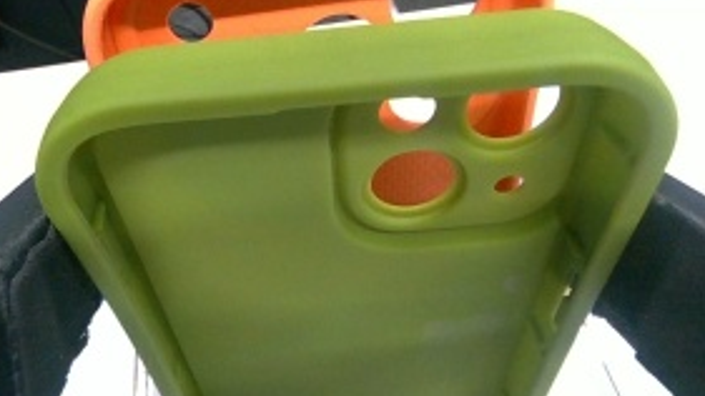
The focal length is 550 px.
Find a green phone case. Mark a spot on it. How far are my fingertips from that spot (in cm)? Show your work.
Where the fingertips would meet: pixel (340, 176), depth: about 11.4 cm
Green phone case: pixel (339, 314), depth: about 9.2 cm
Forward = object depth - fingertip depth = 9.2 - 11.4 = -2.2 cm
Right of the fingertips: about -0.2 cm
Down from the fingertips: about 2.2 cm
Distance = sqrt(forward^2 + right^2 + down^2) = sqrt((-2.2)^2 + (-0.2)^2 + 2.2^2) = 3.1 cm
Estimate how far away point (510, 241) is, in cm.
8.2
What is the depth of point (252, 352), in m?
0.098
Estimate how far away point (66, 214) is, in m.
0.067
